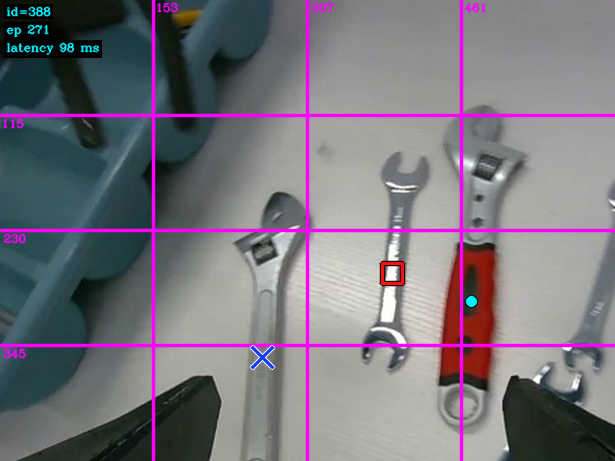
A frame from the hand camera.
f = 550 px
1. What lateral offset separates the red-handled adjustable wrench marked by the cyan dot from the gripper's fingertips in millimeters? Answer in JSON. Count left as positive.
{"left_mm": -78}
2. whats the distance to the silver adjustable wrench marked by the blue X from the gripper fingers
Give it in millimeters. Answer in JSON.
{"estimate_mm": 282}
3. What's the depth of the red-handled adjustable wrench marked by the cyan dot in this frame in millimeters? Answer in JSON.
{"estimate_mm": 381}
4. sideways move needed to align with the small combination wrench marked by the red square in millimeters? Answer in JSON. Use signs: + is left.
{"left_mm": -26}
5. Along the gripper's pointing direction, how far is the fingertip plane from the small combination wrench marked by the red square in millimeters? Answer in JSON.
{"estimate_mm": 215}
